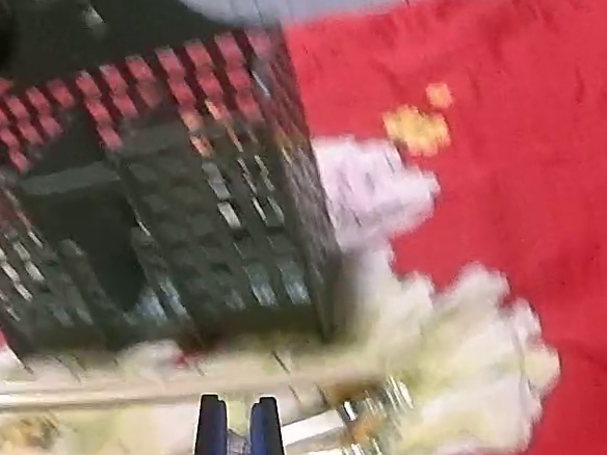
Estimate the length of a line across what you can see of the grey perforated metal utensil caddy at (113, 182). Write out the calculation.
Real size ≈ 13.5 cm
Edges: (85, 69), (153, 339)
Apparent size = sqrt((153 - 85)^2 + (339 - 69)^2) = 278 px
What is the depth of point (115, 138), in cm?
31.4
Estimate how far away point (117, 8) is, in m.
0.271
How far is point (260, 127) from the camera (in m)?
0.218
